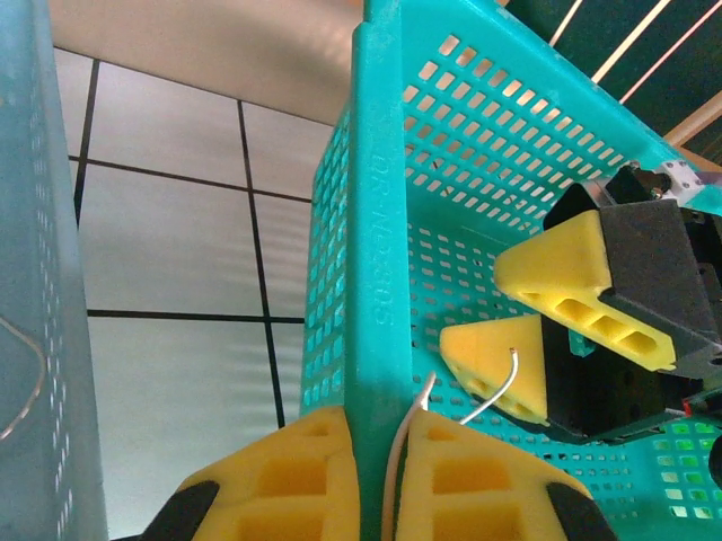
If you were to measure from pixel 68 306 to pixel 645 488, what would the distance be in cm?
35.7

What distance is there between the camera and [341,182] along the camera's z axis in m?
0.166

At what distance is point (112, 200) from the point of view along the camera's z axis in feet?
0.824

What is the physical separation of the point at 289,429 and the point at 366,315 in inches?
1.09

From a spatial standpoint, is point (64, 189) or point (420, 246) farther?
point (420, 246)

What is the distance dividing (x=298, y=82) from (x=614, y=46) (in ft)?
0.936

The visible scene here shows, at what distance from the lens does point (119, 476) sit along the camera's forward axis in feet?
0.597

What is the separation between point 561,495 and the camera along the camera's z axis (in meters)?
0.061

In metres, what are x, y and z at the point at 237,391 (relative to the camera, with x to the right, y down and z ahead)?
(-0.061, 0.060, 0.225)

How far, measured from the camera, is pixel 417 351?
235mm

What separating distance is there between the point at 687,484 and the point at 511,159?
0.253 meters

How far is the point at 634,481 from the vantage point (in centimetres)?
29.8

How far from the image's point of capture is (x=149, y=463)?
0.189 metres

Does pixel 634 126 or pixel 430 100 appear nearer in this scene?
pixel 430 100

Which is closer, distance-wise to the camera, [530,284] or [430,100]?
[530,284]

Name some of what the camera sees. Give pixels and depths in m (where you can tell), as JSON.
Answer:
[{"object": "thin whitish cable", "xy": [516, 361]}, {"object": "light blue basket", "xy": [34, 282], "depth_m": 0.202}]

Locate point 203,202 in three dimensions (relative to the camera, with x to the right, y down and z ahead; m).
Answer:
(-0.098, -0.045, 0.282)

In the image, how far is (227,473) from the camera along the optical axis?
6.7cm
